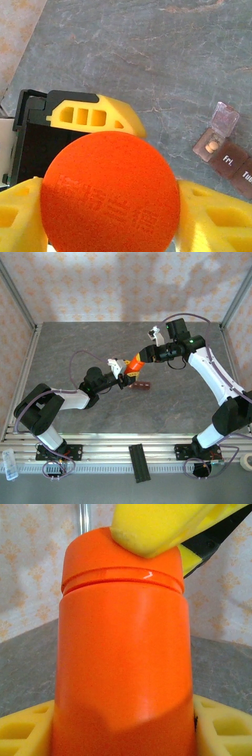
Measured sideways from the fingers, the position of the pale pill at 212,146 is 12.4 cm to the right.
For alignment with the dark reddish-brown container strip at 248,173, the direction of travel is right.
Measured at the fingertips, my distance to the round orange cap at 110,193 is 1.2 cm.
